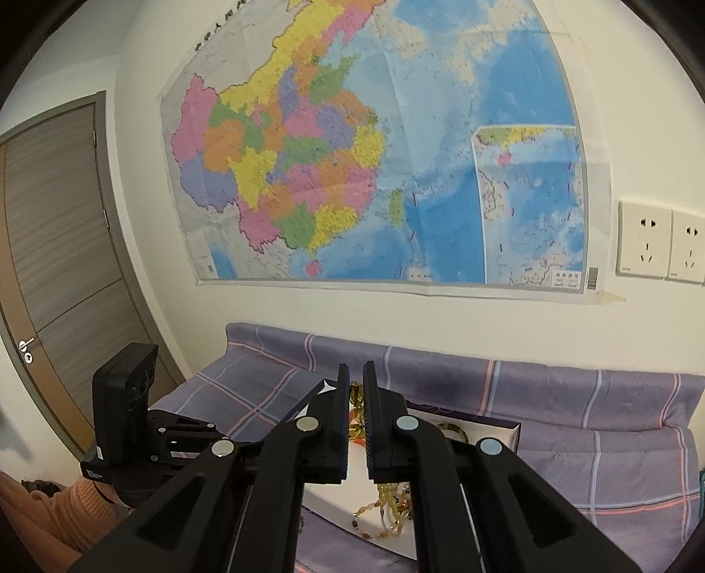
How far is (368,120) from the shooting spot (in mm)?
289

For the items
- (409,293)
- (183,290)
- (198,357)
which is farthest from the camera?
(198,357)

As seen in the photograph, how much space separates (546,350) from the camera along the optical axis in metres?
0.298

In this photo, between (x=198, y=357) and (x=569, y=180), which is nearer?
(x=569, y=180)

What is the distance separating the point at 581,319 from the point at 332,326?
413 mm

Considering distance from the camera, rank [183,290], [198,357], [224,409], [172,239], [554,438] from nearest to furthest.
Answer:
[554,438]
[224,409]
[172,239]
[183,290]
[198,357]

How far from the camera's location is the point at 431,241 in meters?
0.327

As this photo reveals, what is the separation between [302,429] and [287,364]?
0.477 meters

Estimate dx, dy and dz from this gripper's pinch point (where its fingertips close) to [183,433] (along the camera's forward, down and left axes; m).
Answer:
(0.055, 0.076, 0.152)

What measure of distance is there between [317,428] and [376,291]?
34.5 centimetres

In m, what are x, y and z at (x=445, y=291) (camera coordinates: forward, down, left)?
(0.349, -0.019, -0.123)

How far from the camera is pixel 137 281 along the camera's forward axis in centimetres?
110.9

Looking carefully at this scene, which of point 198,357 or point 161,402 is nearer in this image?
point 161,402

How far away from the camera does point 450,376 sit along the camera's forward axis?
1.218ft

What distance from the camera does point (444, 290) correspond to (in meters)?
0.348

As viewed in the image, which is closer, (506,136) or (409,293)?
(506,136)

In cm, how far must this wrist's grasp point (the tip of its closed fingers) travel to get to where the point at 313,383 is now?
34.5

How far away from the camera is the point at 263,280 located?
0.553 meters

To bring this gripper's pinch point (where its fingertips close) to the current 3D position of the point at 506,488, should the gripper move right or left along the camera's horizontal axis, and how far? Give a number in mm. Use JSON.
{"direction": "right", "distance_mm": 35}

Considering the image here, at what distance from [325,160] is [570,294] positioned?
1.230ft

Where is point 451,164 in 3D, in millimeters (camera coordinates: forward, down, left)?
(267, -163, -113)

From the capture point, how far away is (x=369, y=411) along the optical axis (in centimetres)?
8.6

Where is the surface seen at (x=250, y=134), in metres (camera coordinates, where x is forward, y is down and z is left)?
(0.391, -0.308, 0.187)

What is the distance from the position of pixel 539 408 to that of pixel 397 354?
0.241 metres

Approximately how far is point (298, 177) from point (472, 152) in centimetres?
26.1

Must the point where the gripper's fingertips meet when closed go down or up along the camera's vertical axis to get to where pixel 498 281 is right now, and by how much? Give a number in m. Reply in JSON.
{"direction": "up", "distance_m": 0.066}

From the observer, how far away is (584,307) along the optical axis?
24.6cm
